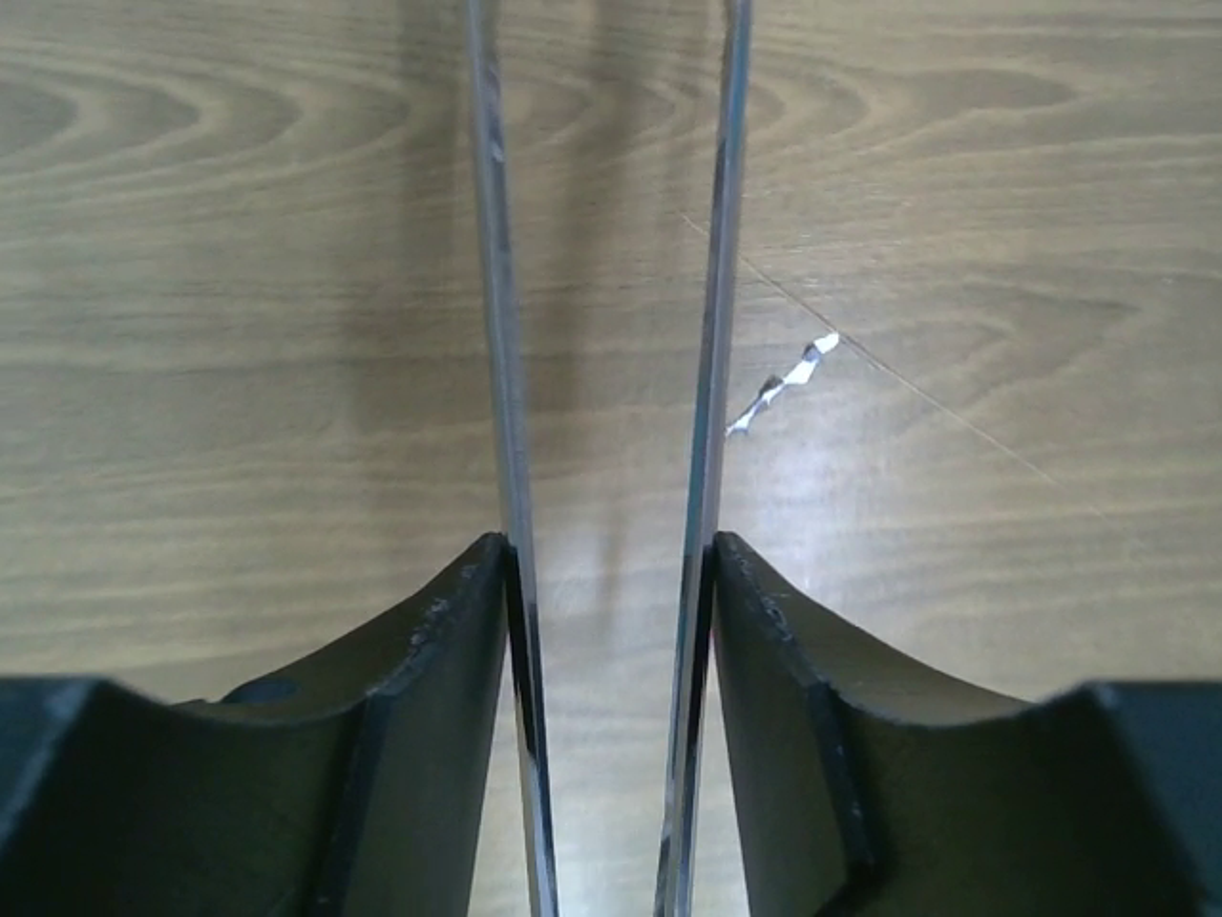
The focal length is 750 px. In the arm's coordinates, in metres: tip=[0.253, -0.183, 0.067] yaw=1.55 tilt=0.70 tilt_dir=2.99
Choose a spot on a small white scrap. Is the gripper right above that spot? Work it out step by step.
Small white scrap: at (783, 383)
Spot straight below the gripper: (584, 480)
Error right in the picture ≈ 0.056 m
Error up in the picture ≈ 0.027 m
Picture right, in the arm's axes = (cos(yaw), sin(yaw)) = (cos(1.55), sin(1.55)) = (0.021, 1.000)
Picture up, in the arm's axes = (-sin(yaw), cos(yaw)) = (-1.000, 0.021)
Move = error right · picture right + error up · picture up = 0.056 · (0.021, 1.000) + 0.027 · (-1.000, 0.021) = (-0.026, 0.057) m
New position = tip + move = (0.253, -0.183) + (-0.026, 0.057) = (0.227, -0.126) m
Distance to move = √((-0.026)² + 0.057²) = 0.063 m
Lined up (within 0.02 m)? 0.063 ≥ 0.02, so no
